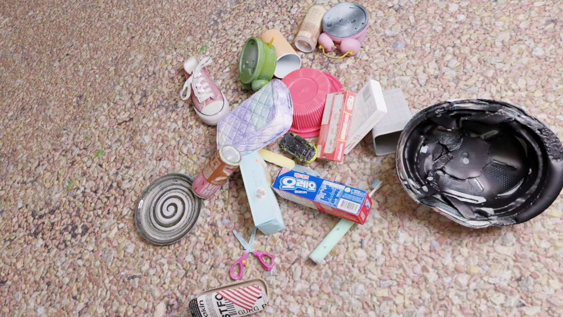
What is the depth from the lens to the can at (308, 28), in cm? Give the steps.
Opposite edges: (322, 6), (301, 51)
Real span across the line of sight ≈ 13.1 cm
Span in pixels = √((322 - 301)² + (51 - 6)²) = 50 px
Focal length ≈ 400 px
Depth = focal length × real span / span in pixels = 400 × 13.1 / 50 = 104.8 cm
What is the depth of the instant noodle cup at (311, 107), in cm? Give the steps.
Opposite edges: (310, 67), (310, 137)
Real span across the line of sight ≈ 16.9 cm
Span in pixels = 137 - 67 = 70 px
Depth = focal length × real span / span in pixels = 400 × 16.9 / 70 = 96.6 cm
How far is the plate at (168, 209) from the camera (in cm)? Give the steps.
Opposite edges: (168, 173), (168, 244)
Real span across the line of sight ≈ 16.9 cm
Span in pixels = 244 - 173 = 71 px
Depth = focal length × real span / span in pixels = 400 × 16.9 / 71 = 95.2 cm
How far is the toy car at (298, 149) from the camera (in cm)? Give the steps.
Opposite edges: (283, 137), (315, 158)
Real span across the line of sight ≈ 9.0 cm
Span in pixels = √((315 - 283)² + (158 - 137)²) = 38 px
Depth = focal length × real span / span in pixels = 400 × 9.0 / 38 = 94.7 cm
